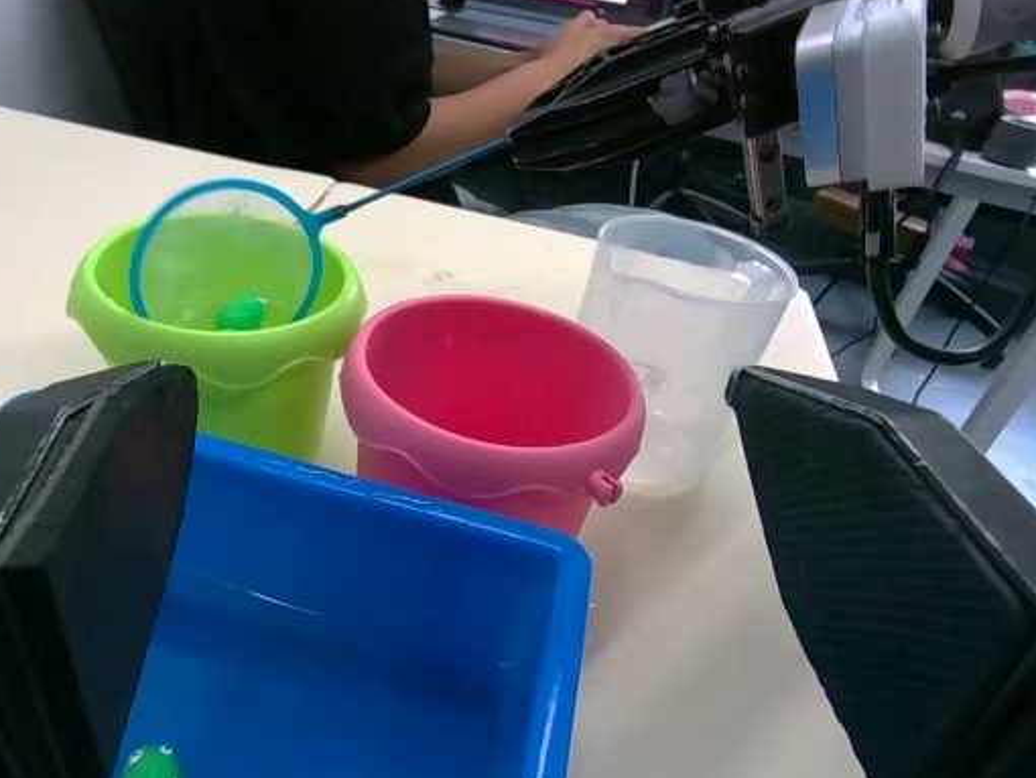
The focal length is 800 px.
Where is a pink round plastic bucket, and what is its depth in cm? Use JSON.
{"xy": [484, 401], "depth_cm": 34.6}
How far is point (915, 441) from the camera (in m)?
0.069
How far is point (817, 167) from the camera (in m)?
0.219
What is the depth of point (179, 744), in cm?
23.5
